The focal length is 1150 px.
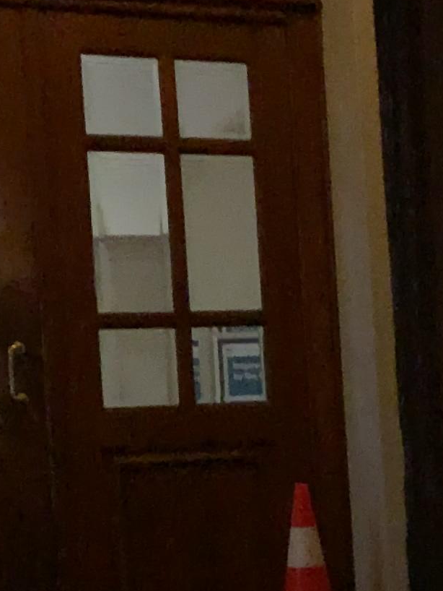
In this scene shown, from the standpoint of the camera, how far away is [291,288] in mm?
4713

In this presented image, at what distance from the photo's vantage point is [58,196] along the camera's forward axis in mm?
4509

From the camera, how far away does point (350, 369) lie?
459cm

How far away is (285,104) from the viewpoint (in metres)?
4.84

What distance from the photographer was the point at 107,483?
4.44 metres

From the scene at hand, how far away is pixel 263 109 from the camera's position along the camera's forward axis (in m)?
4.89

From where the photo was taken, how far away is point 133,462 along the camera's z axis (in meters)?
4.48

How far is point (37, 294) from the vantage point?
4.47 metres

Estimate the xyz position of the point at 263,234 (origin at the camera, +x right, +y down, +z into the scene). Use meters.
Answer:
(0.18, -0.25, 4.82)

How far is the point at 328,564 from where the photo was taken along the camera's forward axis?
15.2 ft
